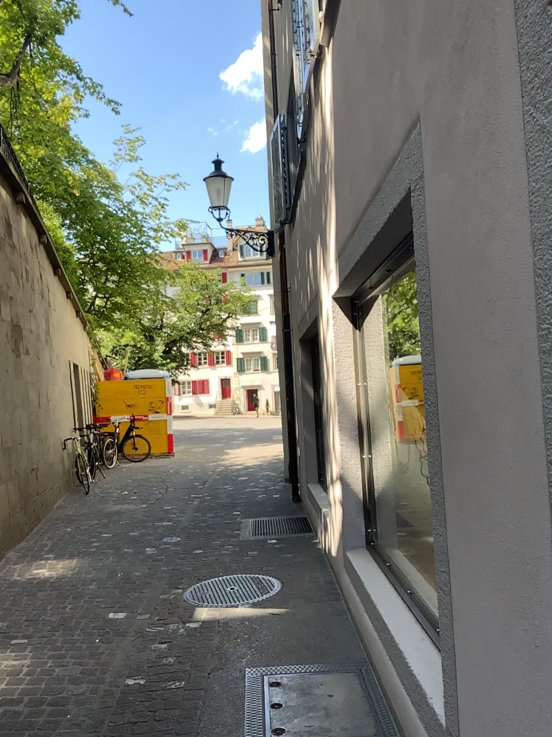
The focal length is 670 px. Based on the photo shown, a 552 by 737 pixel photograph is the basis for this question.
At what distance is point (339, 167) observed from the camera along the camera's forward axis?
398cm

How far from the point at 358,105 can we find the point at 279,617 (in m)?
3.05

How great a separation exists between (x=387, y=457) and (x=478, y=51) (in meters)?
3.17

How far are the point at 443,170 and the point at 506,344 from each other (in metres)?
0.59

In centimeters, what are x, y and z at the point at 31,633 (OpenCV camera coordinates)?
(-152, 165, 420)

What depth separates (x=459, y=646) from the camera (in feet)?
6.00

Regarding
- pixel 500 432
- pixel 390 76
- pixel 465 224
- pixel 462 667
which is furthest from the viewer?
pixel 390 76

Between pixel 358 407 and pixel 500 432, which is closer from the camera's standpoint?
pixel 500 432

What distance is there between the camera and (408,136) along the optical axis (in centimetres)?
210

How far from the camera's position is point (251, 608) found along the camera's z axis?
450 centimetres

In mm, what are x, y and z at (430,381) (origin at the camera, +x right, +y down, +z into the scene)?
(467, 40, 2038)

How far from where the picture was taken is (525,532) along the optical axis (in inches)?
52.3

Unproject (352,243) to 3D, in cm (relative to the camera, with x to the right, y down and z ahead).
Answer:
(38, -62, 334)

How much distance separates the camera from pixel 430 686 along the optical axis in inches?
85.2

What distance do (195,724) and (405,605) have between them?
108 cm

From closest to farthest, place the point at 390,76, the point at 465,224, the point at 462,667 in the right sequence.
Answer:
the point at 465,224
the point at 462,667
the point at 390,76

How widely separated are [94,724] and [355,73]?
3.19 meters

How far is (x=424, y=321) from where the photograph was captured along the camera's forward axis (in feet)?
6.97

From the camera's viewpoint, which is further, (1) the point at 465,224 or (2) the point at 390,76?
(2) the point at 390,76

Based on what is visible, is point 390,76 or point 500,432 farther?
point 390,76

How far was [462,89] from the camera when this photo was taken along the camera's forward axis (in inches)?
61.9

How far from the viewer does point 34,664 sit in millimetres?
3743

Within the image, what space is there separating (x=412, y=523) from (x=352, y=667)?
0.79 metres
